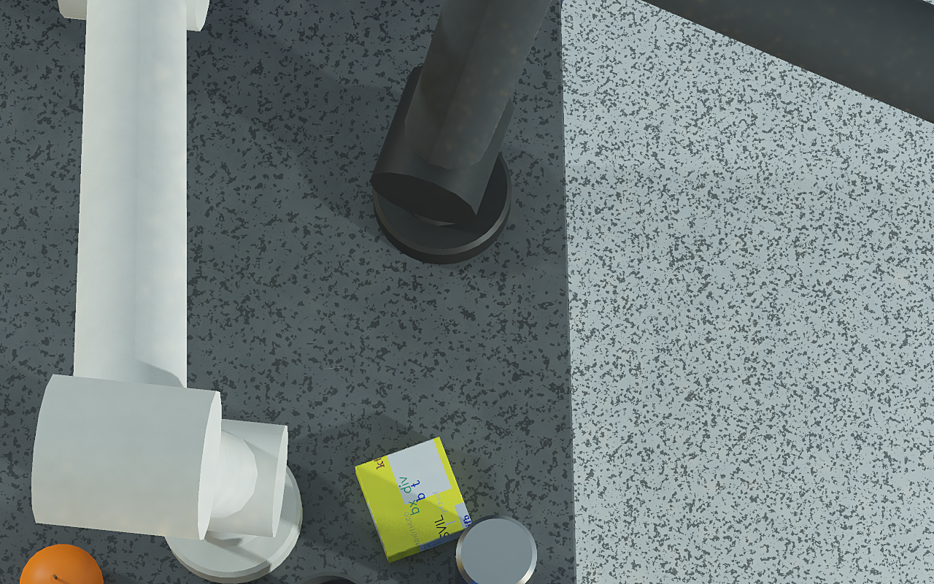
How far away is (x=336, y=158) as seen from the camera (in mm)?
2315

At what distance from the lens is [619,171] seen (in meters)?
3.013

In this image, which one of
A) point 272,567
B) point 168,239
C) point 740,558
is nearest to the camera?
point 168,239

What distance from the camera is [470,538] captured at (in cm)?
208.6

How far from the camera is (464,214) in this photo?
7.080 ft

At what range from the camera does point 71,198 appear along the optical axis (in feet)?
7.547

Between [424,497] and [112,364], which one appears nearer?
[112,364]

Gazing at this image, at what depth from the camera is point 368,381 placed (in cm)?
225.2

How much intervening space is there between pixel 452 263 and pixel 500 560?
316mm

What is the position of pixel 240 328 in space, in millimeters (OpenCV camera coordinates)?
(-200, 32, 2265)

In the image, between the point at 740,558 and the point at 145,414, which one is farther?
the point at 740,558

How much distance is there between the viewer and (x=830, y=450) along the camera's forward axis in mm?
2913

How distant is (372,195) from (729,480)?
2.521 feet

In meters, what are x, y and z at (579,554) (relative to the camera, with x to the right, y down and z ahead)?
(0.125, 0.293, 2.874)

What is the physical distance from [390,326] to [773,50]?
0.657 m

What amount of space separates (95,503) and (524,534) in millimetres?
627

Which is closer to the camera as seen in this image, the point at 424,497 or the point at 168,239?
the point at 168,239

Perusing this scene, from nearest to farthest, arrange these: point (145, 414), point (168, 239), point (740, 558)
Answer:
1. point (145, 414)
2. point (168, 239)
3. point (740, 558)

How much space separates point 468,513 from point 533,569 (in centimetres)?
12.5

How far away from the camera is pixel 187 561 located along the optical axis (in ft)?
7.114

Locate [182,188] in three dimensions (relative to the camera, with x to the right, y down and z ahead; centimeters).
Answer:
(-18.8, -6.8, 170.1)

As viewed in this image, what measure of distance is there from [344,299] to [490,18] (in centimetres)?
52.9

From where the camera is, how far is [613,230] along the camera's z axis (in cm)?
299.0
